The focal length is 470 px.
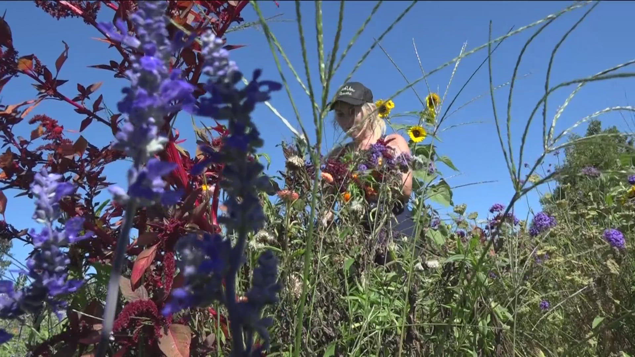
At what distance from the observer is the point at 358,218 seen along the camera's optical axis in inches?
90.2

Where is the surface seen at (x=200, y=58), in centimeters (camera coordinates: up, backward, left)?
(40, -157, 39)

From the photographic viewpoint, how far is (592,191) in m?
4.14

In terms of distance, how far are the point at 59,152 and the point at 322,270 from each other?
1.10 meters

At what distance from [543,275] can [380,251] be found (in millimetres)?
827

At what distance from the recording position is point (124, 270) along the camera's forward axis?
5.87 feet

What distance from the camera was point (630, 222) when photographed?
97.0 inches

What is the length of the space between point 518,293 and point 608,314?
51 cm

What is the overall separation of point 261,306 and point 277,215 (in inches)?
54.3

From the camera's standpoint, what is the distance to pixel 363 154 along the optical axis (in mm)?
2223

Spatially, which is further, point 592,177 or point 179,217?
point 592,177

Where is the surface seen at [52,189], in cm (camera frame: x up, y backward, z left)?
(-2, -93, 52)

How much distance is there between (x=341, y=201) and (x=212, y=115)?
1.56 metres

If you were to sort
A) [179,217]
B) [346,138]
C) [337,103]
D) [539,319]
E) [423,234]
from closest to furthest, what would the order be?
[346,138] → [179,217] → [539,319] → [423,234] → [337,103]

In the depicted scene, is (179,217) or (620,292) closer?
(179,217)

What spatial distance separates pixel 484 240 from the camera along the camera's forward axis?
287 cm

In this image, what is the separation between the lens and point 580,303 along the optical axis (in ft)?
7.45

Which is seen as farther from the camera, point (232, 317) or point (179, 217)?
point (179, 217)

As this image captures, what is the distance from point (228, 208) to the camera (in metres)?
0.73

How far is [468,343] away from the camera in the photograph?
1.95 metres

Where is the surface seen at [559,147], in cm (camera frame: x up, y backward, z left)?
(7, -111, -57)

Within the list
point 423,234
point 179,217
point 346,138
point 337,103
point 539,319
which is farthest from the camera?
point 337,103

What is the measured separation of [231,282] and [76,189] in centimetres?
120
